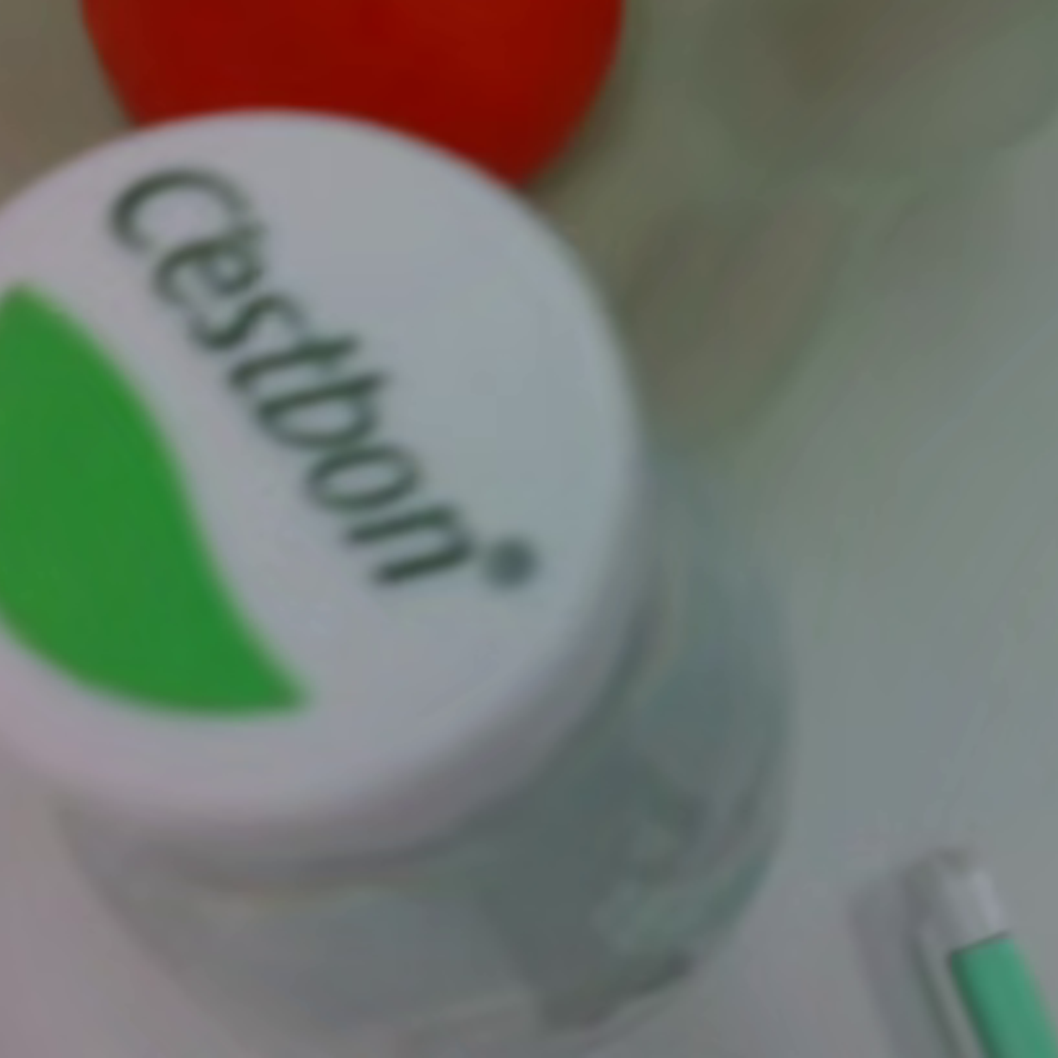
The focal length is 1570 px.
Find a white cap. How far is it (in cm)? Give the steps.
Pixel: (283, 495)
Edges: (283, 115), (283, 857)
Apparent size = 857 - 115 = 742 px
True size: about 3.2 cm
Depth = focal length * true size / apparent size = 1570 * 3.2 / 742 = 6.8 cm
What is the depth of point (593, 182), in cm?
26.7
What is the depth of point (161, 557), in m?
0.064
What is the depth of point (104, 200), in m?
0.068
